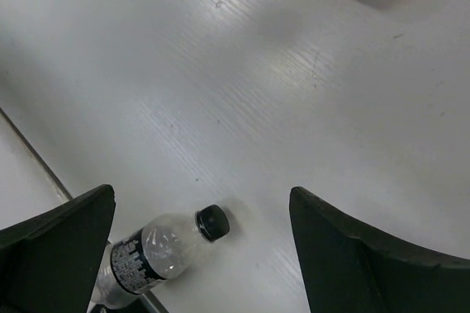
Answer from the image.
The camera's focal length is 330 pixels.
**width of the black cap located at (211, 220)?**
2.7 centimeters

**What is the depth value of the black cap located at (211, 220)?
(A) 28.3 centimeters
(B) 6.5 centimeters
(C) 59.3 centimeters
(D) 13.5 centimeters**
(A)

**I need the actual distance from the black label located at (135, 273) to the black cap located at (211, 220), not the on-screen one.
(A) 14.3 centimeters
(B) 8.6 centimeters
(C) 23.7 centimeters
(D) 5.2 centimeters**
(B)

